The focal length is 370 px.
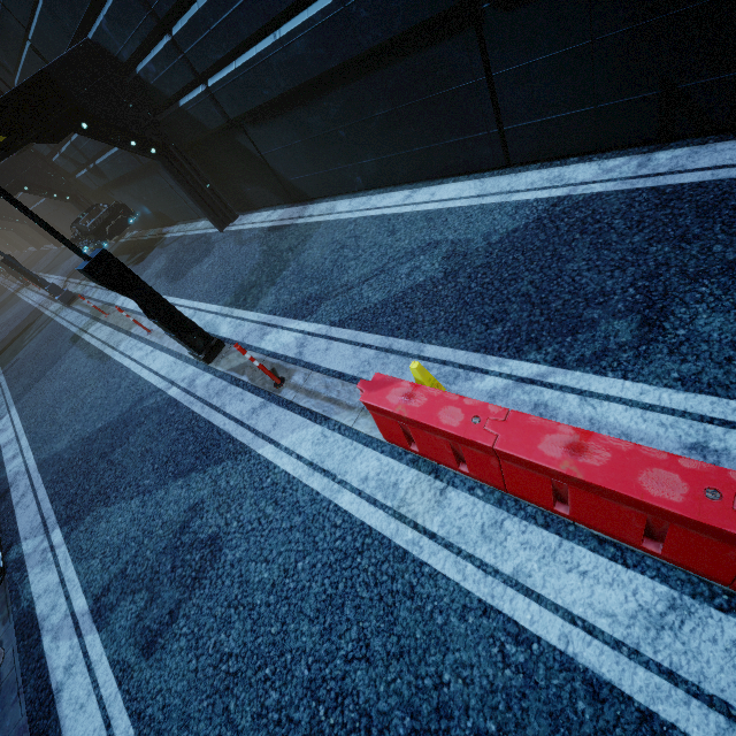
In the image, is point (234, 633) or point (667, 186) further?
point (667, 186)

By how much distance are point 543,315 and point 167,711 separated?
5.61 meters

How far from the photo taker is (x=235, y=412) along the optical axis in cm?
589

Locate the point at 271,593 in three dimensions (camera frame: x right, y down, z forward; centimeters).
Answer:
(-99, 232, 378)

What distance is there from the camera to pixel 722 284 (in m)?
3.42

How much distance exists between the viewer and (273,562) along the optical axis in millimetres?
3984

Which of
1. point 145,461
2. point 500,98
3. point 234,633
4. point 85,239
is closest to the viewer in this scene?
point 234,633

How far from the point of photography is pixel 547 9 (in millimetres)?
4328

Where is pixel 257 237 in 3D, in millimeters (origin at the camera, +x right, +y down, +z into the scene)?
(-3016, -3547, 10000)

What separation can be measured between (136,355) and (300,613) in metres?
8.15

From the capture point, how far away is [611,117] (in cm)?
487

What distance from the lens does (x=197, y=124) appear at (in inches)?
359

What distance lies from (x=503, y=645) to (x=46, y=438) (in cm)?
1076

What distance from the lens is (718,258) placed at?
11.8ft

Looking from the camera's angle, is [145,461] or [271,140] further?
[271,140]

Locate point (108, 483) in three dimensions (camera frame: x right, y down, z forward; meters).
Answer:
(-4.54, 2.03, 6.45)

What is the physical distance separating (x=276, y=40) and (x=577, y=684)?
8.95 meters

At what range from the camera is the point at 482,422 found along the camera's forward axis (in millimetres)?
2881

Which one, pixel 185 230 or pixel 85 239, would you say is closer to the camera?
pixel 185 230

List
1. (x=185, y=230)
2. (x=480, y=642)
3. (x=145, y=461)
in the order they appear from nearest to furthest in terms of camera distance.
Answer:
(x=480, y=642) → (x=145, y=461) → (x=185, y=230)

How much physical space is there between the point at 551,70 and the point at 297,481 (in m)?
6.17

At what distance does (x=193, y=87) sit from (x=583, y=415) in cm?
1041

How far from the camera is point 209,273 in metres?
10.1
